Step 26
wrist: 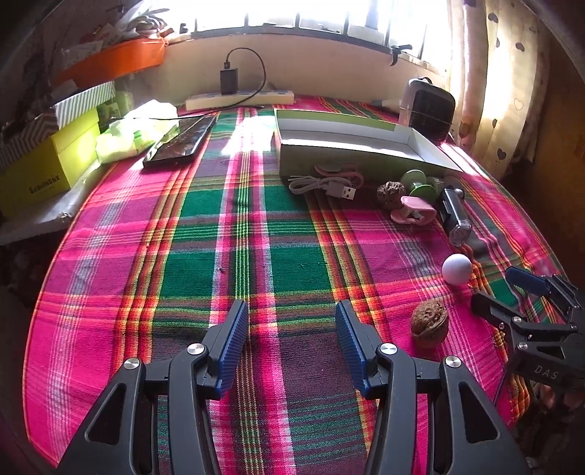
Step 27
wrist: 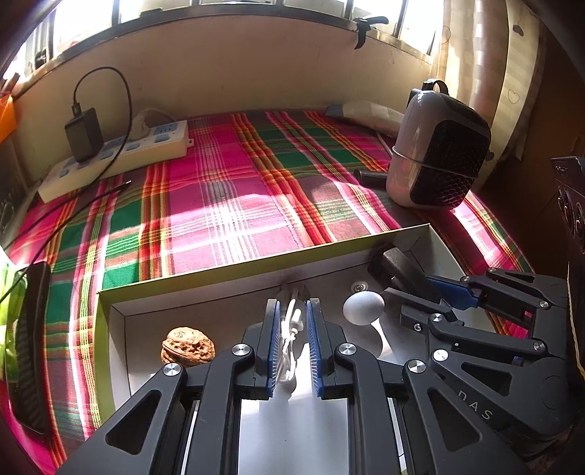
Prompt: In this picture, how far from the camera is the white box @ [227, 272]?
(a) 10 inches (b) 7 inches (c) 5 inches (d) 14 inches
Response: c

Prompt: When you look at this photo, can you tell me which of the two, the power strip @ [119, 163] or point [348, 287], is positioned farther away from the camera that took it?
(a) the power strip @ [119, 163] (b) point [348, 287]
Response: a

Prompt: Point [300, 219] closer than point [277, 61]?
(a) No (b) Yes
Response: b

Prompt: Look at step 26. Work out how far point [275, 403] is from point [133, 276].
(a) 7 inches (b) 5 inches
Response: b

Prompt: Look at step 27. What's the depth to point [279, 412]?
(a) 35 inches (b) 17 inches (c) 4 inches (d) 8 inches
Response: c

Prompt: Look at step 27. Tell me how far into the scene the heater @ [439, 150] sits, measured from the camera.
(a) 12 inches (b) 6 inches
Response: b

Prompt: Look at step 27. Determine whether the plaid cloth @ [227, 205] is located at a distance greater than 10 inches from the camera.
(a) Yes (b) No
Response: b

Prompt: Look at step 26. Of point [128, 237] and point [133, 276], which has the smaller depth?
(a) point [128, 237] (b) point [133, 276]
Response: b

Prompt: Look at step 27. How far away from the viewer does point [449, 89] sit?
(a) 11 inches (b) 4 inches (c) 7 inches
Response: a

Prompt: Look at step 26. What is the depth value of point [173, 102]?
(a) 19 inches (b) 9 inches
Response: a

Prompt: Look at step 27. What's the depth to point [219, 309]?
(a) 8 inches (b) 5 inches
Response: b

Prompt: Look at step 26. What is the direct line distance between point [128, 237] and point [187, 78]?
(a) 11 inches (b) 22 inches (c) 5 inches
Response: b

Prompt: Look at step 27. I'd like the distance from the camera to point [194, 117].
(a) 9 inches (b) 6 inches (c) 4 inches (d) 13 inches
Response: d

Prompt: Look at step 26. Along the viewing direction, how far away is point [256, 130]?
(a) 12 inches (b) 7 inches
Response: a

